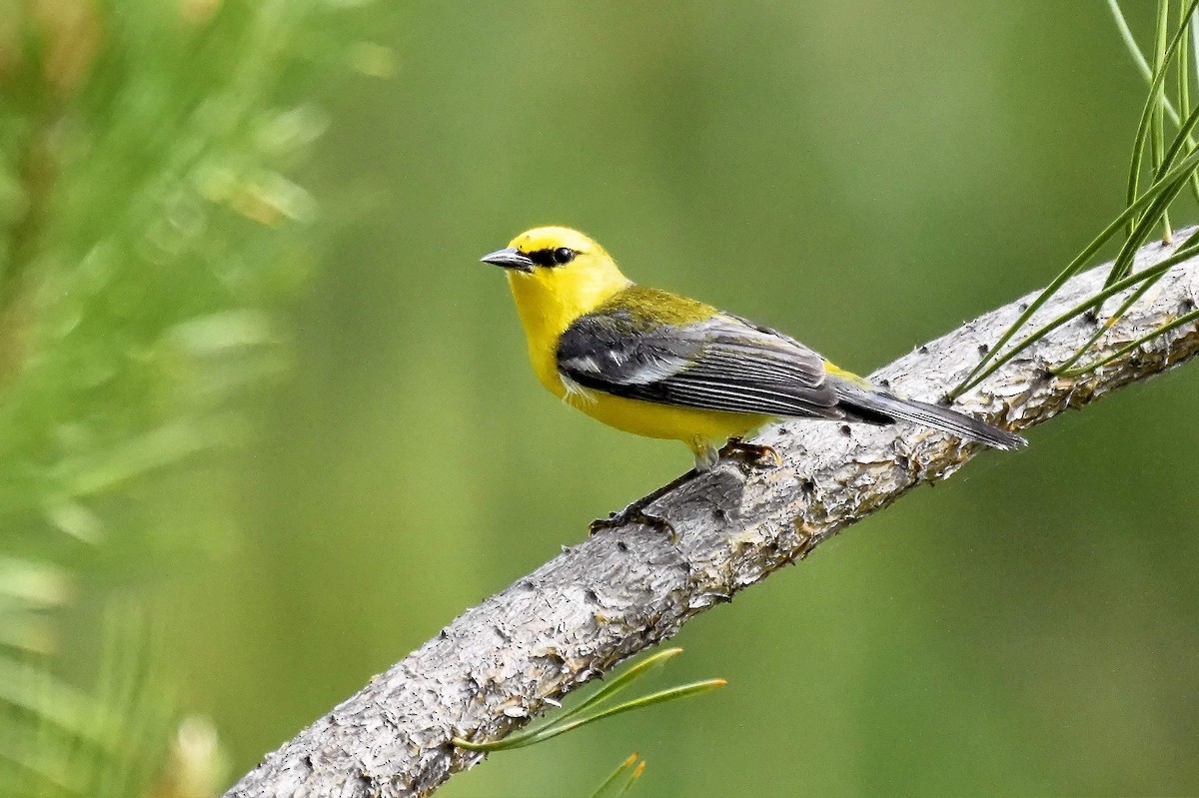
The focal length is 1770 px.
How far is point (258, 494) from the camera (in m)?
0.377
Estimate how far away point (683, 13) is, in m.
0.408
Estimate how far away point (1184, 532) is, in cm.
37.5
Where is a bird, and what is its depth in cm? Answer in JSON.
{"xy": [682, 356], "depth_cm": 36.0}
